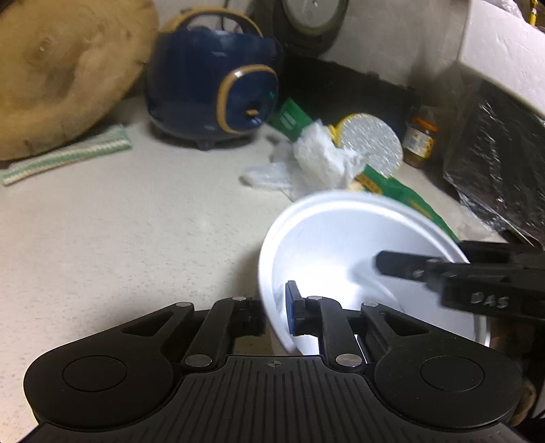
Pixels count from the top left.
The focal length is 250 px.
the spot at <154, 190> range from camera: 26.7 cm
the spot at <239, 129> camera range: 34.3 cm
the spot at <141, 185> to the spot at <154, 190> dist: 2.1 cm
